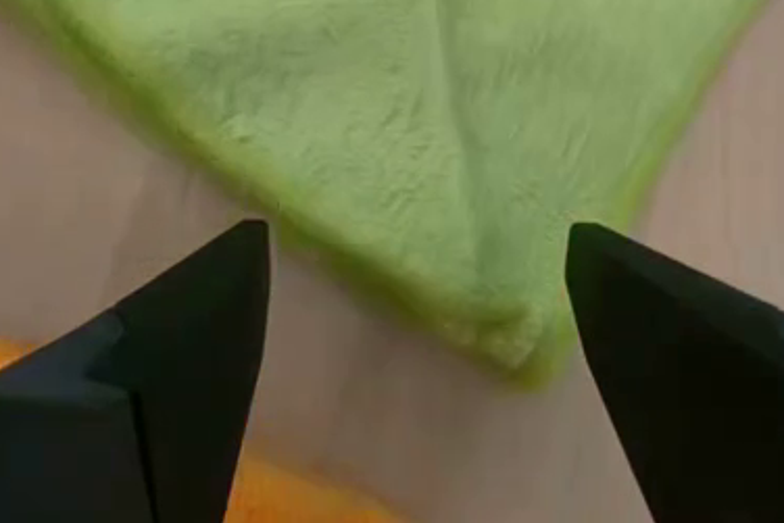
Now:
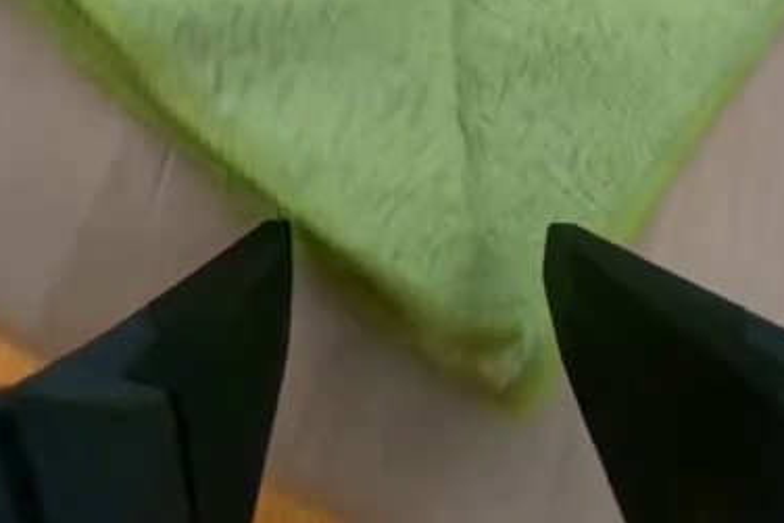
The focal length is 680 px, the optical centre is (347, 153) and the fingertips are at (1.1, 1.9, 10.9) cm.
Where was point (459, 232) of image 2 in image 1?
[462, 224]
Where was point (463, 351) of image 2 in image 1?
[476, 334]
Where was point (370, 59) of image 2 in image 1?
[368, 70]
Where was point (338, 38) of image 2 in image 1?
[338, 54]
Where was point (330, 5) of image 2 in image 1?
[329, 23]
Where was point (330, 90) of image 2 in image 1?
[334, 103]
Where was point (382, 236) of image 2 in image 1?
[391, 233]
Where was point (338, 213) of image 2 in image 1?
[349, 216]
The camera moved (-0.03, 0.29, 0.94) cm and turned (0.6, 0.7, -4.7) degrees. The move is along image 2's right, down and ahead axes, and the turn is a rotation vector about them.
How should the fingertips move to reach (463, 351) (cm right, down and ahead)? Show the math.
In image 1: (476, 334)
Lens distortion: small
Without the rotation = (476, 334) rotated by (-0.6, -0.7, 4.7) degrees = (452, 351)
Disparity in x = 452 - 463 = -11 px
Pixels from centre = 452 - 347 = 105 px
Depth = (focal length * move right - pixels from centre * move ahead) / disparity = (680 * (-0.03) - 105 * 0.94) / (-11) = (-20.4 - 98.7) / (-11) = -119.1 / (-11) = 10.8 cm
Right of the camera = (x - centre x) * depth / focal length = (463 - 347) * 10.8 / 680 = 1.8 cm
Down from the camera = (y - centre y) * depth / focal length = (351 - 153) * 10.8 / 680 = 3.1 cm
Offset = (right, down, depth) - fingertips = (1.8, 3.1, 10.8) - (1.1, 1.9, 10.9) = (0.7, 1.2, -0.1) cm
Between the fingers? maybe
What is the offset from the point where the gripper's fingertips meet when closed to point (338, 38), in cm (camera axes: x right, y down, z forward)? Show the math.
In image 1: (338, 54)
Lens distortion: small
Without the rotation = (338, 54) rotated by (-0.6, -0.7, 4.7) degrees = (338, 60)
Disparity in y = 60 - 38 = 22 px
Pixels from centre = 60 - 153 = -93 px
Depth = (focal length * move down - pixels from centre * move ahead) / disparity = (680 * 0.29 - (-93) * 0.94) / 22 = (197.2 - (-87.42)) / 22 = 284.62 / 22 = 12.9 cm
Right of the camera = (x - centre x) * depth / focal length = (338 - 347) * 12.9 / 680 = -0.2 cm
Down from the camera = (y - centre y) * depth / focal length = (38 - 153) * 12.9 / 680 = -2.2 cm
Offset = (right, down, depth) - fingertips = (-0.2, -2.2, 12.9) - (1.1, 1.9, 10.9) = (-1.3, -4.1, 2.0) cm
Between the fingers? no
